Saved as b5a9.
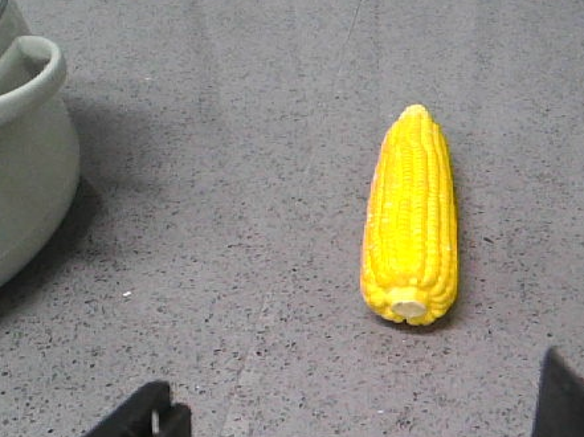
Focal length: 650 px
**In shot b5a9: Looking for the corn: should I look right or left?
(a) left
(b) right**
b

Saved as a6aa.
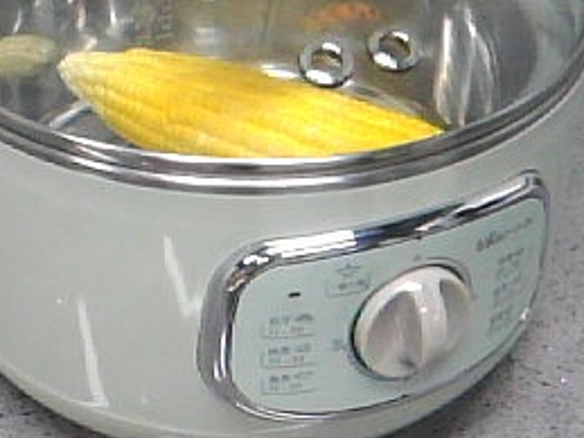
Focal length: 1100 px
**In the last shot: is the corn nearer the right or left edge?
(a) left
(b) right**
a

